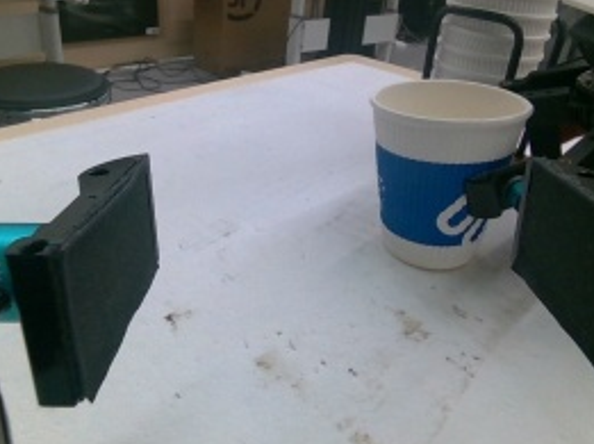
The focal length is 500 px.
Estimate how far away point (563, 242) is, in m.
0.091
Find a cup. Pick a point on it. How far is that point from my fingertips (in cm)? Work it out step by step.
Where the fingertips would meet: at (333, 212), depth ~ 11.4 cm
Cup: at (449, 121), depth ~ 23.6 cm
Ahead = object depth - fingertip depth = 23.6 - 11.4 = 12.2 cm
Right of the fingertips ~ 6.6 cm
Down from the fingertips ~ -3.5 cm
Straight-line distance = sqrt(ahead**2 + right**2 + down**2) = sqrt(12.2**2 + 6.6**2 + (-3.5)**2) = 14.3 cm
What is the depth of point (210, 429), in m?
0.186
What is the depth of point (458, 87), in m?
0.293
